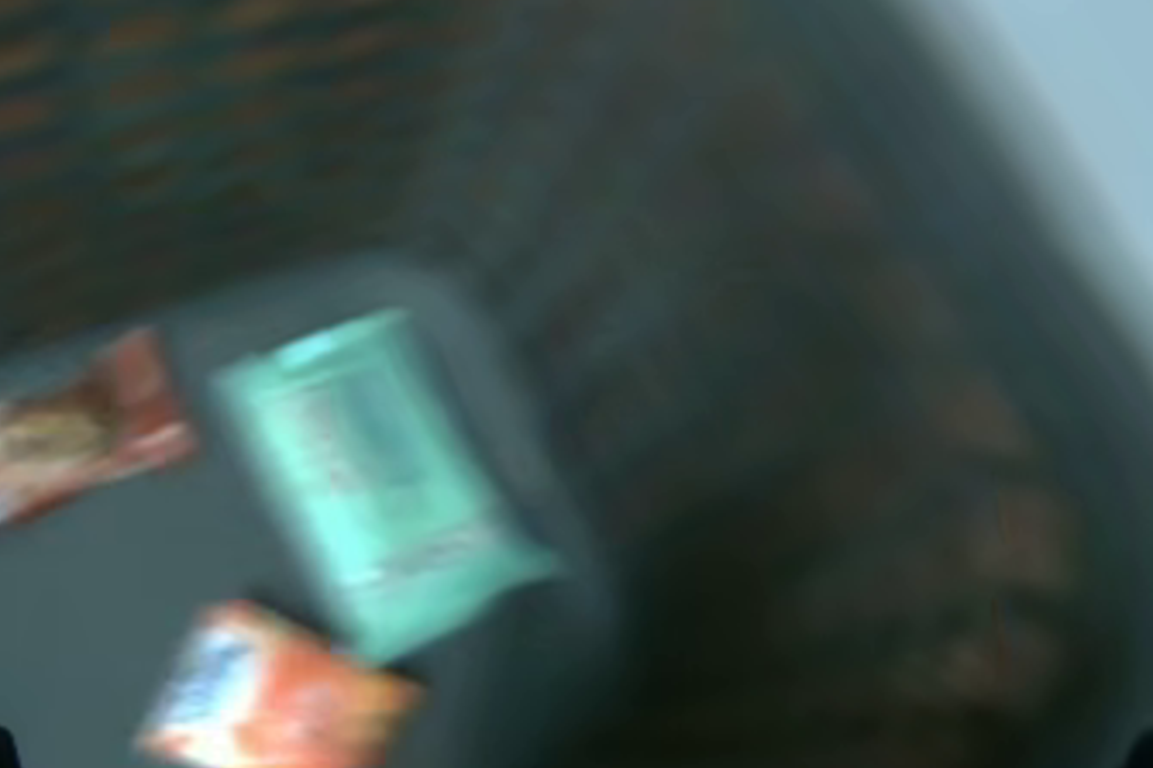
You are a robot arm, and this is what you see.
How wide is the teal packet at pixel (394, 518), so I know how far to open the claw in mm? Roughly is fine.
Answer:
78 millimetres
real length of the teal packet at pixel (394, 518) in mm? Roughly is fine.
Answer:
127 millimetres
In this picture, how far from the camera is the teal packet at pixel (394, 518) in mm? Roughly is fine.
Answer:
419 millimetres
